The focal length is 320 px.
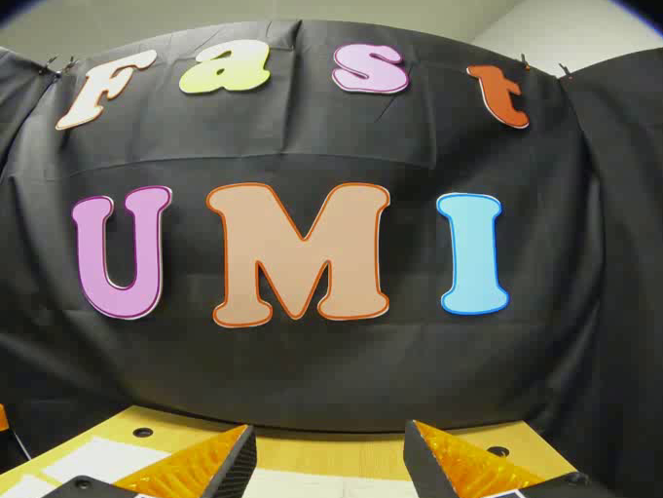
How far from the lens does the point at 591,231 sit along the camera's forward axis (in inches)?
24.45

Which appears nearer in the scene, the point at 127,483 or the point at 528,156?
the point at 127,483

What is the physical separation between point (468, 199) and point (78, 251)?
834 mm

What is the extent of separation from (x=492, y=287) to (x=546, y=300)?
0.554 ft

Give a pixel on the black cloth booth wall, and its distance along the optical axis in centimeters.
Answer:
(289,365), 56.1 centimeters

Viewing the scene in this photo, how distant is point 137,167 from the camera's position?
1.789ft

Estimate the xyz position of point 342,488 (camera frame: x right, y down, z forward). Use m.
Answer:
(0.020, 0.449, 0.375)

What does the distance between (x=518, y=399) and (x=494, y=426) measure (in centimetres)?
10.1

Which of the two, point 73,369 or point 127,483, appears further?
point 73,369

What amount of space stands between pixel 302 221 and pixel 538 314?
1.914ft

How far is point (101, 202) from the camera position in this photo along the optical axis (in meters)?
0.50

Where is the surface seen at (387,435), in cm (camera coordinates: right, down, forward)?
(13.2, 46.9, 57.8)

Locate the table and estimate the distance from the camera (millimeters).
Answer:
(327, 451), 504 millimeters

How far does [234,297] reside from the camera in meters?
0.54

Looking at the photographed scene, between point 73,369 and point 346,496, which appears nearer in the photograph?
point 346,496

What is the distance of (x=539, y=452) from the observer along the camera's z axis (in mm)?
426

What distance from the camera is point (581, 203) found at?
2.096ft

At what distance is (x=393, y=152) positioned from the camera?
0.61m

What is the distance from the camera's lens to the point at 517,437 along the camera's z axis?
511mm
